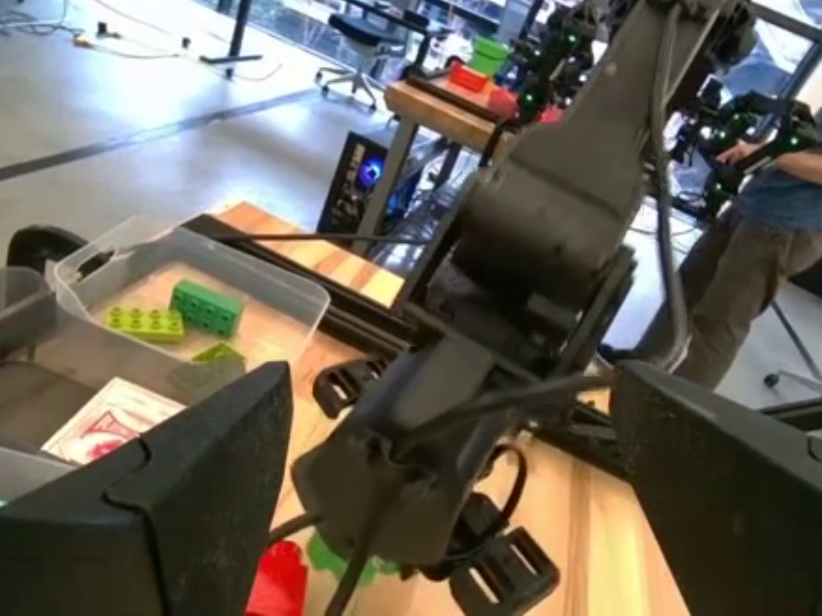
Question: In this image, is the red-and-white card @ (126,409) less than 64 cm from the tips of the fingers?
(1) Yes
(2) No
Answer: 1

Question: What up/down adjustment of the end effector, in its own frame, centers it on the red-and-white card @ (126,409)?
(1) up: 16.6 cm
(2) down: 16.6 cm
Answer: 2

